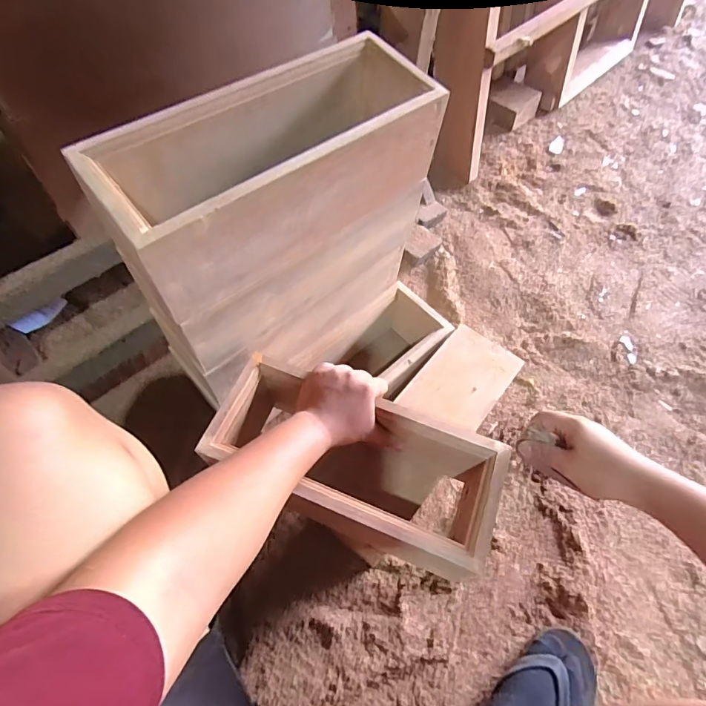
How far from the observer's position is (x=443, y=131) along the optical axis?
1005 millimetres

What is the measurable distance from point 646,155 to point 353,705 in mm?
1475

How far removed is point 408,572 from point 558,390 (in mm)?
465

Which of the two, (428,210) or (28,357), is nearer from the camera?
(28,357)

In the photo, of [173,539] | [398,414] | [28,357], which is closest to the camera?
[173,539]

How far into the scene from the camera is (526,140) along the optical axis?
1196mm

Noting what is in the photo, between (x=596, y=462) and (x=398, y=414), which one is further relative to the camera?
(x=398, y=414)

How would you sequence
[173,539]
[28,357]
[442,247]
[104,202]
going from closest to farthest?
[173,539], [104,202], [28,357], [442,247]

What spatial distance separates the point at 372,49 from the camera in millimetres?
521

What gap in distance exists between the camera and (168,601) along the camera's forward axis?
11.26 inches

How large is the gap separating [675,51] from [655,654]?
5.772ft

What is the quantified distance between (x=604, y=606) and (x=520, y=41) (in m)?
1.051

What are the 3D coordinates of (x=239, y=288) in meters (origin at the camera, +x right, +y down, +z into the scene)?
(-0.135, -0.077, 0.515)

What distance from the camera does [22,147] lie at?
67.1cm

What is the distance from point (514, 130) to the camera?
3.954 feet

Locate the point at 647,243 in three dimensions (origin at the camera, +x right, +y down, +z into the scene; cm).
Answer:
(73.0, -27.1, 108.0)

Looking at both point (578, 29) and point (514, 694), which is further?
point (578, 29)

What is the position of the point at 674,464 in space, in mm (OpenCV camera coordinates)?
(607, 211, 821)

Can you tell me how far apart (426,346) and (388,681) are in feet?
1.682

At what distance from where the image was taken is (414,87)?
20.64 inches

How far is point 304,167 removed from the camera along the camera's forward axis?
424mm

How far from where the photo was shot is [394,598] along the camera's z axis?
2.220 feet

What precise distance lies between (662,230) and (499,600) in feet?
3.234
